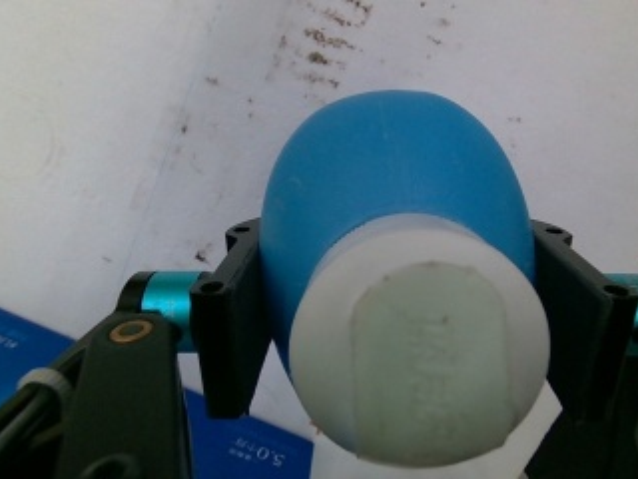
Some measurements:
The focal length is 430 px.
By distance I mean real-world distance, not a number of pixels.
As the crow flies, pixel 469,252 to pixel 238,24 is 22.9 centimetres.
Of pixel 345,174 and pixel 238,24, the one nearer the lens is pixel 345,174.
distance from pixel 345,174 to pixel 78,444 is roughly 5.8 centimetres
